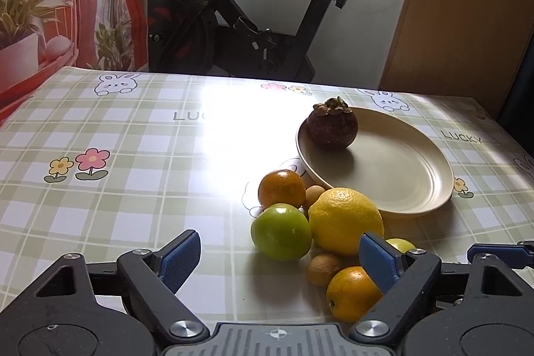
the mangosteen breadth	5.6 centimetres
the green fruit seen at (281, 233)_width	4.1 centimetres
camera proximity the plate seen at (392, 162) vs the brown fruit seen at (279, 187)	the brown fruit
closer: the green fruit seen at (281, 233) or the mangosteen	the green fruit
